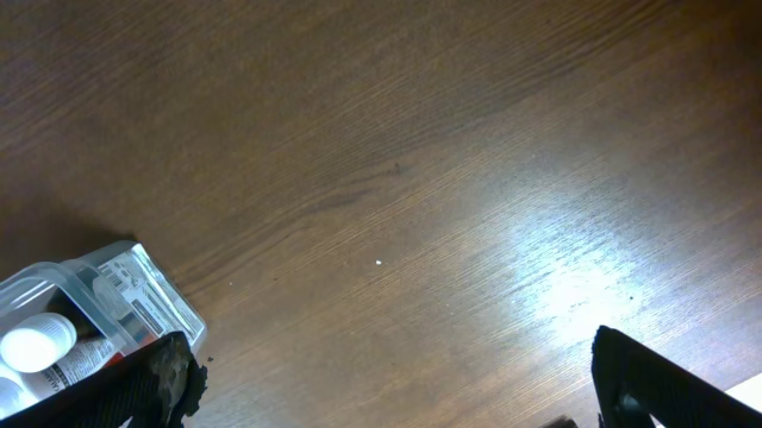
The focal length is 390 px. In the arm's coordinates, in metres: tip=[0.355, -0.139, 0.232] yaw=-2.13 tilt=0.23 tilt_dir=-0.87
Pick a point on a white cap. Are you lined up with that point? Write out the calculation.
White cap: at (38, 342)
Where the gripper would land: (359, 194)
Offset right in the picture ≈ -0.188 m
Offset up in the picture ≈ -0.068 m
Picture right, in the arm's axes = (cos(yaw), sin(yaw)) = (cos(-2.13), sin(-2.13)) = (-0.531, -0.848)
Picture up, in the arm's axes = (-sin(yaw), cos(yaw)) = (0.848, -0.531)
Move = offset right × picture right + offset up × picture up = -0.188 × (-0.531, -0.848) + (-0.068) × (0.848, -0.531) = (0.042, 0.196) m
New position = tip + move = (0.355, -0.139) + (0.042, 0.196) = (0.397, 0.057) m
Length of the move = √(0.042² + 0.196²) = 0.200 m
Lined up (within 0.02 m)? 0.200 ≥ 0.02, so no
